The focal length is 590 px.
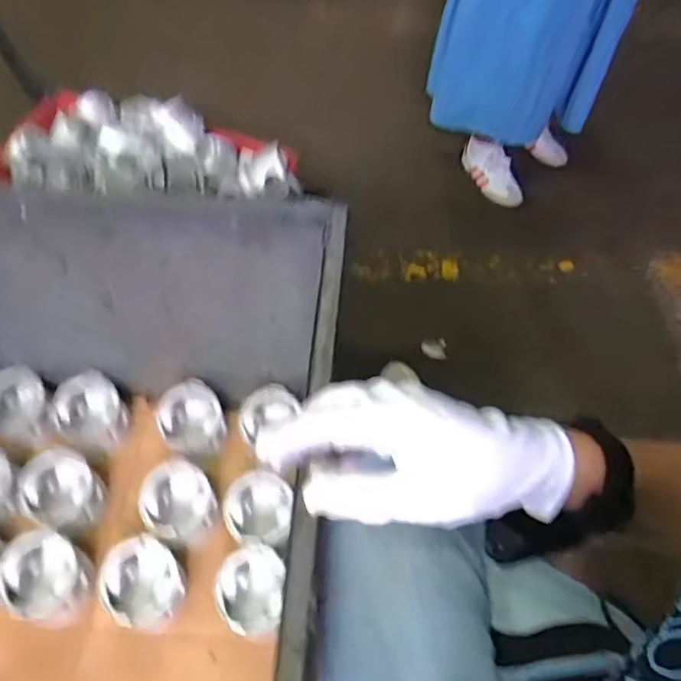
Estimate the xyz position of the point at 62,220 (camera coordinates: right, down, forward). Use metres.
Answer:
(-0.318, -0.137, 0.677)

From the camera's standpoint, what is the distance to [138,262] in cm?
73.2

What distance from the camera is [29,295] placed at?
0.789 m

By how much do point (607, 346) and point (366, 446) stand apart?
3.824 ft

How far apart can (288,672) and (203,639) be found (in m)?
0.493

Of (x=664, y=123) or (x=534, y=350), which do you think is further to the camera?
(x=664, y=123)

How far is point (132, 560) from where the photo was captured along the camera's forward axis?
809 millimetres

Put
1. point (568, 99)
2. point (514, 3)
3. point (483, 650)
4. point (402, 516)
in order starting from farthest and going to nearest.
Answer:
point (568, 99) > point (514, 3) > point (483, 650) > point (402, 516)

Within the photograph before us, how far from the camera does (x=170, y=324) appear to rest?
0.838m

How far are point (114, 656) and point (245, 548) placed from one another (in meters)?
0.243

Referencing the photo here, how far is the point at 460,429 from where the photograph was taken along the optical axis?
322 millimetres

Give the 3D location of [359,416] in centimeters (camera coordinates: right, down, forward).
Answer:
(1.0, 4.2, 32.6)

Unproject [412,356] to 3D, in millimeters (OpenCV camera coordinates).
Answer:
(160, 36, 1312)

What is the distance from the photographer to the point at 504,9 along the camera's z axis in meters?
1.237

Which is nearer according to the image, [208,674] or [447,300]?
[208,674]

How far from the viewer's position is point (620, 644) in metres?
0.484

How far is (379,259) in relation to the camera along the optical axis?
1.435 metres

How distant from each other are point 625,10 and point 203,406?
3.938 feet

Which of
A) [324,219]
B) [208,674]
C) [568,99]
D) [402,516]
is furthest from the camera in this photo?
[568,99]

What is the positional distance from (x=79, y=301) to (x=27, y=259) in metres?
0.090

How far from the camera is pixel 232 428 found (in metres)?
0.952

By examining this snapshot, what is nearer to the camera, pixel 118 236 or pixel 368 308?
pixel 118 236

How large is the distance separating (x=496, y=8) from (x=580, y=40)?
20.0 centimetres
